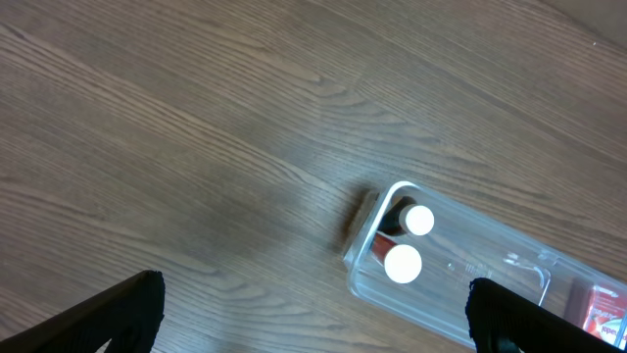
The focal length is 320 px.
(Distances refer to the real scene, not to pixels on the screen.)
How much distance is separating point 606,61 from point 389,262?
0.486m

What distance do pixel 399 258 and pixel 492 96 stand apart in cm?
30.7

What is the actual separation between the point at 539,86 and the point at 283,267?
1.462ft

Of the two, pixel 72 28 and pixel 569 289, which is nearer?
pixel 72 28

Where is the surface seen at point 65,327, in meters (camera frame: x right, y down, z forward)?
(-0.048, 0.029, 0.061)

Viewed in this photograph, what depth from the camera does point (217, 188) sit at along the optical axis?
0.402m

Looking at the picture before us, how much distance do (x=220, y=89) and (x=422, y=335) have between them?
423 mm

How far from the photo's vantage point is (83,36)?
387mm

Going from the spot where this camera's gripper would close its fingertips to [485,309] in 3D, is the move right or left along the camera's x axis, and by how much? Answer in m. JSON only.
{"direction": "right", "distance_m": 0.047}

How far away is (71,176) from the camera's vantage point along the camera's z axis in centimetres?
38.2

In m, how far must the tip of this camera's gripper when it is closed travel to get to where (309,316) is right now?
0.350

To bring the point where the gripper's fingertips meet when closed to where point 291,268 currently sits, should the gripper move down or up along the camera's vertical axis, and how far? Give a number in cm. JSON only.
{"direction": "down", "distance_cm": 8.4}

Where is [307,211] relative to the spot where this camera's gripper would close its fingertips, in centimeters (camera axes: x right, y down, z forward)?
(-0.9, 1.0, 32.0)

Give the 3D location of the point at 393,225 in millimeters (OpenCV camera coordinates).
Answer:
(86, 52, 349)

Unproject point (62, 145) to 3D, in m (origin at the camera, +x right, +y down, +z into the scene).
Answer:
(-0.307, -0.039, 0.382)

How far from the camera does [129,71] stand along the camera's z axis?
393 mm

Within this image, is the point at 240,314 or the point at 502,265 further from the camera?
the point at 502,265

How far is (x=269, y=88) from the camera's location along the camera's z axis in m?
0.413

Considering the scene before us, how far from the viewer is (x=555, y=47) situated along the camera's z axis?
1.521ft

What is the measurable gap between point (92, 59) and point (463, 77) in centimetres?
48.7

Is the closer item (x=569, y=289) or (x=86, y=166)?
(x=86, y=166)

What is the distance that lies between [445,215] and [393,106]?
16.6cm

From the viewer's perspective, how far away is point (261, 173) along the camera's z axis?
16.10 inches

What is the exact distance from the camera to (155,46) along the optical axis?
1.302 feet

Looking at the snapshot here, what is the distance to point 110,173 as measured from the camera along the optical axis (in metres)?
0.388
